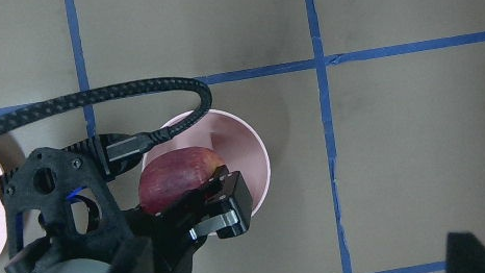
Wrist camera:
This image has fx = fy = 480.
In the direction the fingers point, how far is the apple seen at [180, 170] ahead of the jaws? Use a full sentence.
The forward offset of the apple seen at [180, 170] from the gripper's fingertips along the approach axis is 21.1 cm.
I'm aiming for the apple seen at [180, 170]: left or right from here? Use a full sentence.
In this image, the apple seen at [180, 170] sits on the gripper's left.
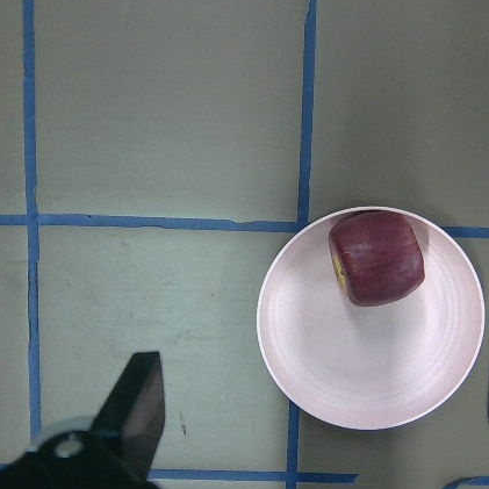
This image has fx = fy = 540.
In the direction the fingers point, how far is the apple seen at [375, 251] ahead of the jaws? Use a full sentence.
The forward offset of the apple seen at [375, 251] from the gripper's fingertips along the approach axis is 25.8 cm.
I'm aiming for the apple seen at [375, 251]: left or right from here? Use a full sentence.
In this image, the apple seen at [375, 251] sits on the gripper's right.
